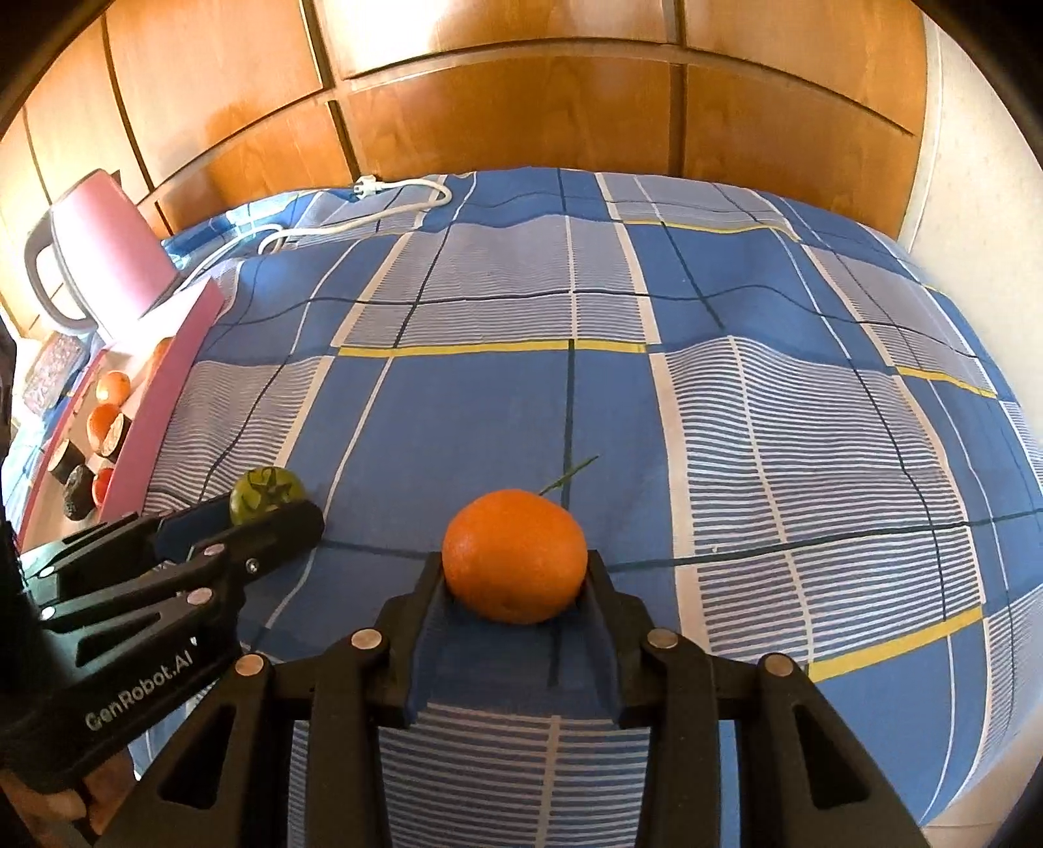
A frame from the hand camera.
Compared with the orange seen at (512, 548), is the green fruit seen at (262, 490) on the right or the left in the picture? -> Left
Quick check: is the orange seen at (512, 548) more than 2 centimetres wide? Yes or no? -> Yes
